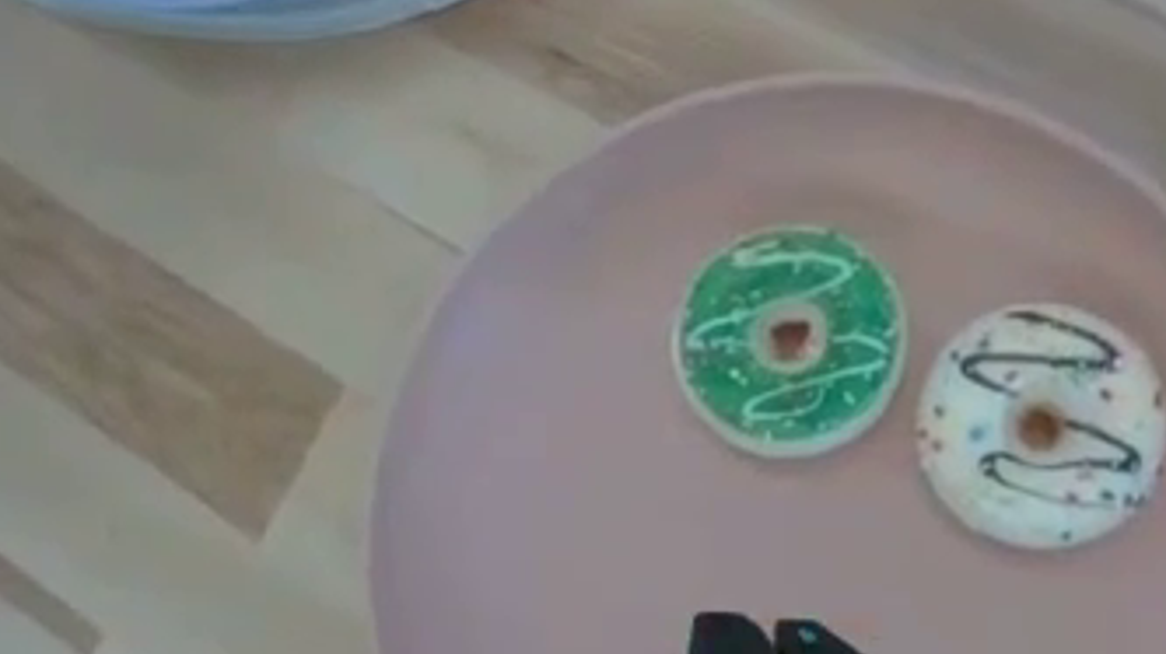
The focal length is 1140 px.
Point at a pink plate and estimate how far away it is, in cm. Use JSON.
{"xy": [575, 526], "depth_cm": 26.3}
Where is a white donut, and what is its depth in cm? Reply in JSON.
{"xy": [1045, 428], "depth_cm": 22.6}
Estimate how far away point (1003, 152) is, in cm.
23.5
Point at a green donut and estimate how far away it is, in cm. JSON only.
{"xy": [793, 316], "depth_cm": 24.0}
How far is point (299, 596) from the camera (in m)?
0.286
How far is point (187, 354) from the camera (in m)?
0.299
